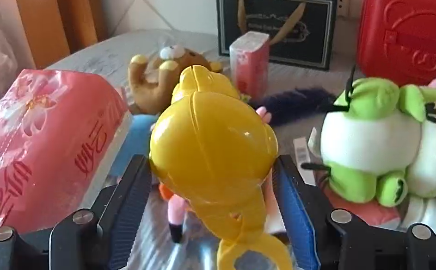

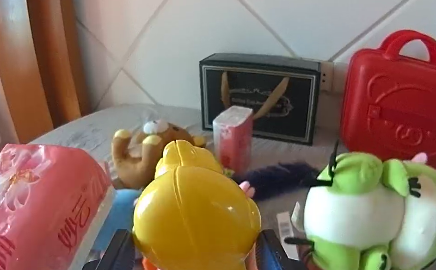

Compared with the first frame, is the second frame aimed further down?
no

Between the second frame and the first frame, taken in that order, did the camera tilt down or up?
down

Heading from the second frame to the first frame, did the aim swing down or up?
down

